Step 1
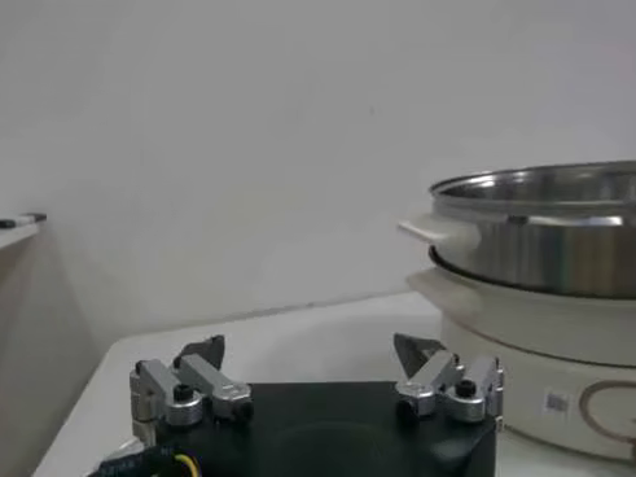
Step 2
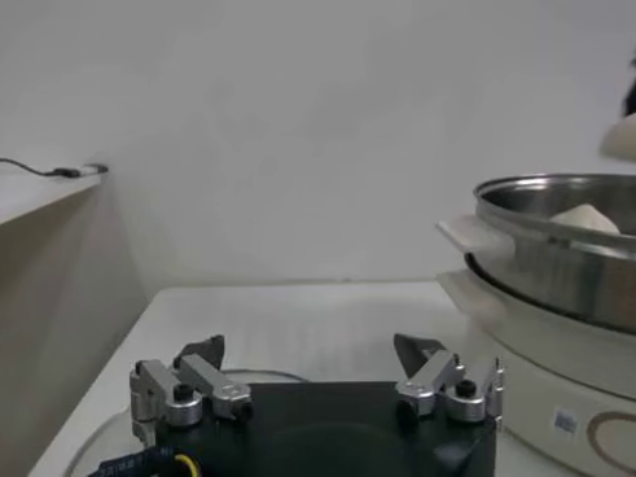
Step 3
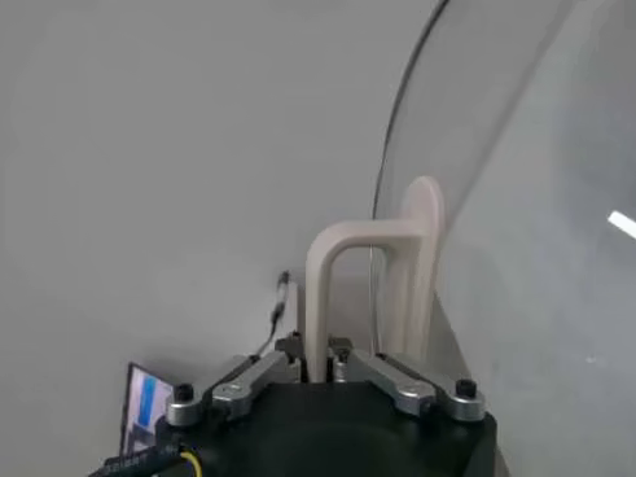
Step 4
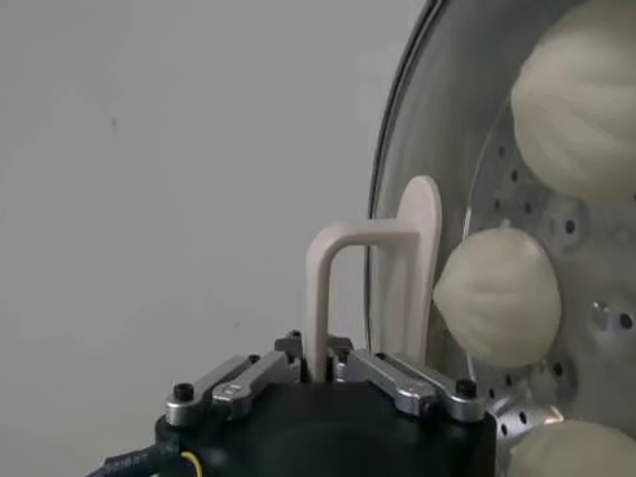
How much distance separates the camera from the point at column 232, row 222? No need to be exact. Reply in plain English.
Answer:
Close to 475 mm.
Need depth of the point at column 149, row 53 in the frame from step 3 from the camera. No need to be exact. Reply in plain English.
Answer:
Roughly 510 mm from the viewpoint.
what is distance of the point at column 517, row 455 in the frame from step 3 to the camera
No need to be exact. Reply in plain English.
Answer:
Roughly 421 mm from the viewpoint.
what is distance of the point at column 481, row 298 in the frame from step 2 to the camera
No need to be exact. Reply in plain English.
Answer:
Roughly 404 mm from the viewpoint.
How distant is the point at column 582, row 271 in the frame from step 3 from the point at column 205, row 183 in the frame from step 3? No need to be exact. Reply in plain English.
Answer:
About 467 mm apart.
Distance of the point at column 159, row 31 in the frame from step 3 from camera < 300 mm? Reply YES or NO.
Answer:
NO
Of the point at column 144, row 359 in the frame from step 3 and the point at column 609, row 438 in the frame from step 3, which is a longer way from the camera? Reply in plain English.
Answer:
The point at column 144, row 359 in the frame from step 3.
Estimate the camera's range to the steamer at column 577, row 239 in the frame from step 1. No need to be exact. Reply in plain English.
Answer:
Around 321 mm.
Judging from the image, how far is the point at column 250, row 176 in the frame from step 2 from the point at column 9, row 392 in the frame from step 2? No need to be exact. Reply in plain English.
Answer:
Somewhere around 671 mm.
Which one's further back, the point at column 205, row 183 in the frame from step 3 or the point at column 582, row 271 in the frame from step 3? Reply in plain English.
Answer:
The point at column 205, row 183 in the frame from step 3 is more distant.
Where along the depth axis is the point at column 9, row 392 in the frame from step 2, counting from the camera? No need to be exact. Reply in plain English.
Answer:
That's 817 mm.
